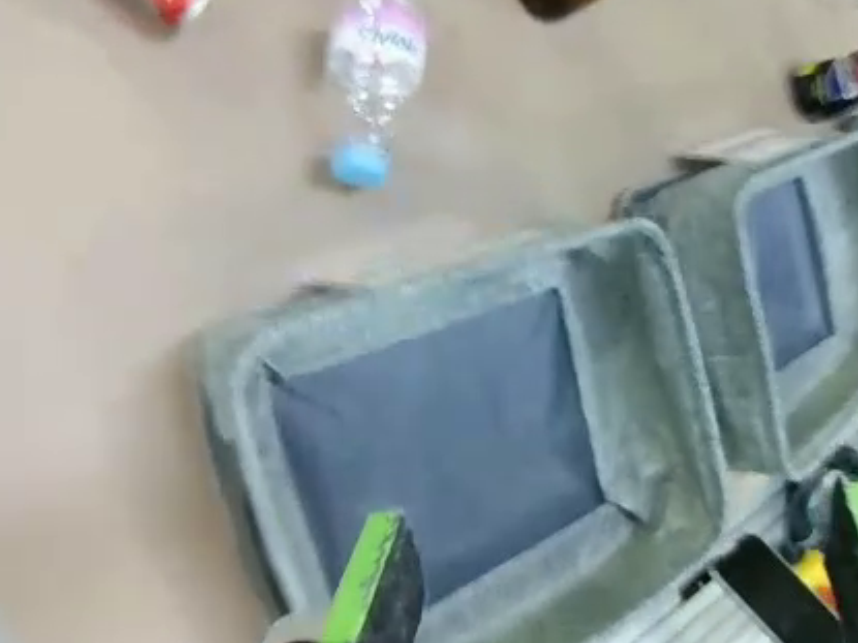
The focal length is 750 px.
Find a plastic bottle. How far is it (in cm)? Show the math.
Location: (379, 38)
Edge pixels: (329, 46), (424, 49)
Size in pixels = √((424 - 329)² + (49 - 46)²) = 95 px
Real size ≈ 5.3 cm
Distance from the camera = focal length · real size / size in pixels = 750 · 5.3 / 95 = 41.8 cm
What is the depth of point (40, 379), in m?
0.323
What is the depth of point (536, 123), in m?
0.513
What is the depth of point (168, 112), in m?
0.371
